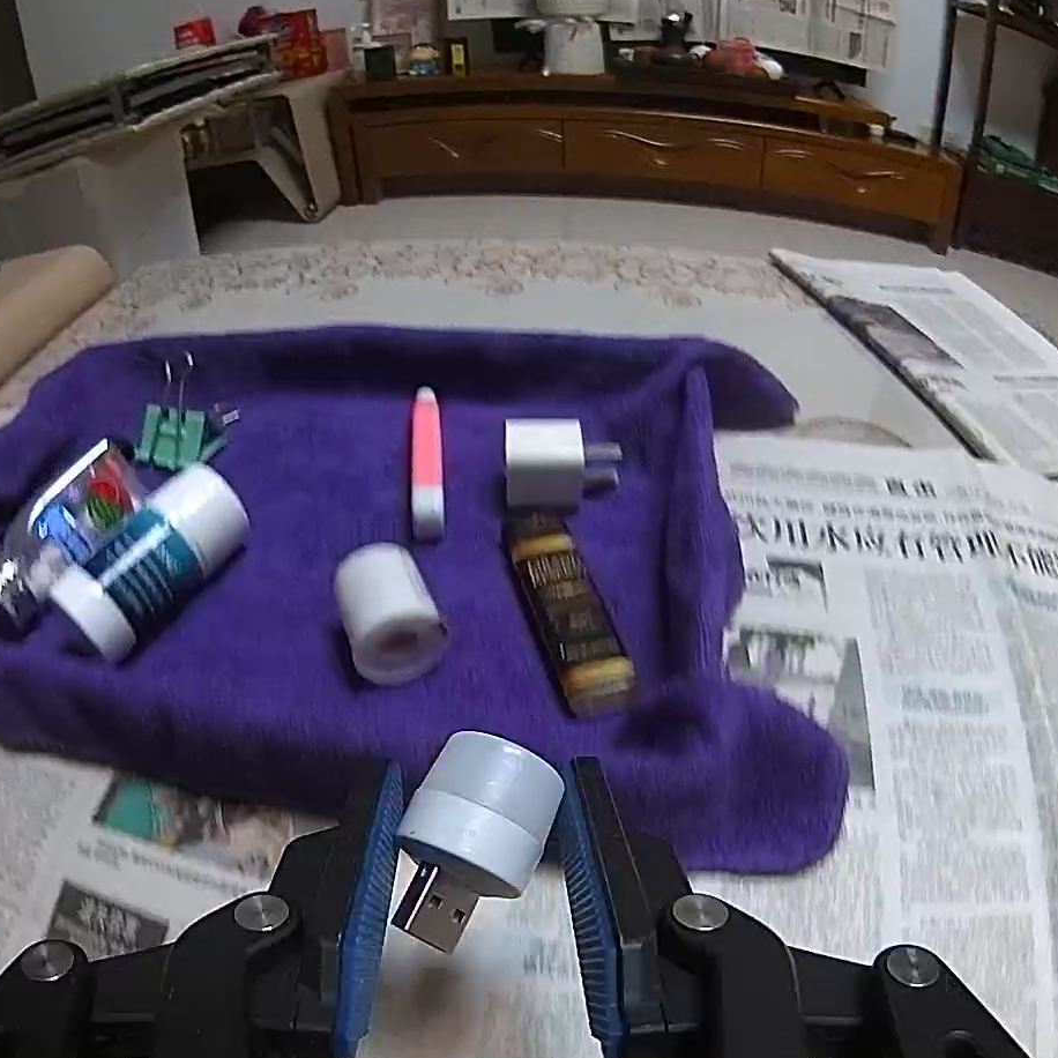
width across the white roll at pixel [392, 619]	1 in
the white roll at pixel [392, 619] camera range	8 in
